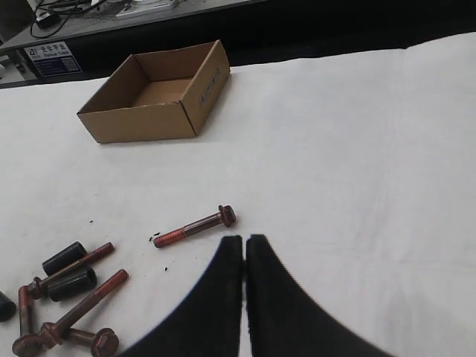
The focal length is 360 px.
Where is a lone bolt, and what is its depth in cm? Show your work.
Position in the image: (195, 226)
Endpoints: (154, 238), (233, 213)
Size in pixels = √((233 - 154)² + (238 - 213)²) = 83 px
Actual size ≈ 7.8 cm
Depth = focal length · actual size / size in pixels = 360 · 7.8 / 83 = 33.8 cm
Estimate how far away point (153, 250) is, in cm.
32.1
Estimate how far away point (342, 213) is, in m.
0.296
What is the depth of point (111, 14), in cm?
72.9
